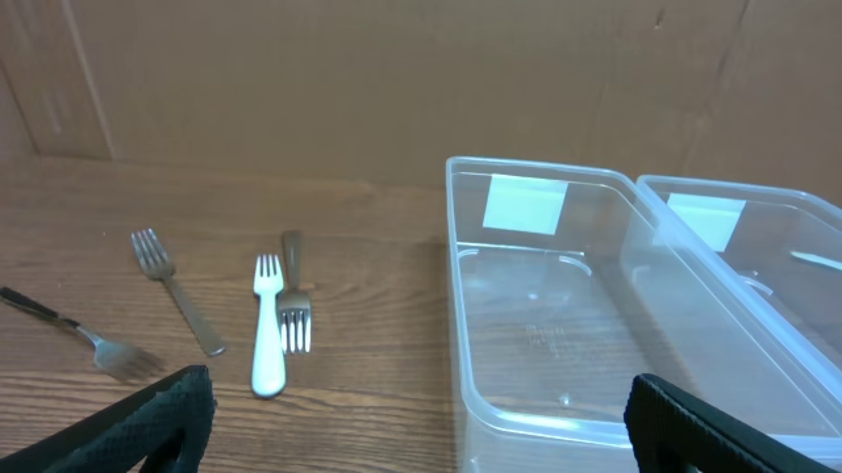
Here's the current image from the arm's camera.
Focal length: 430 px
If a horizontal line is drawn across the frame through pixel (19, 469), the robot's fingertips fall above it.
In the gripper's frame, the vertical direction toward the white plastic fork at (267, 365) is down.
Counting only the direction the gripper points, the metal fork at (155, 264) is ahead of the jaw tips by 273 mm.
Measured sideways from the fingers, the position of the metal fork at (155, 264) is 249 mm left.
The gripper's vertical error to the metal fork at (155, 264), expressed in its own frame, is 125 mm down.
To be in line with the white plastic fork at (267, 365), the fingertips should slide 109 mm left.
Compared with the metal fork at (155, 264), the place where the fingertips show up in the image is lower.
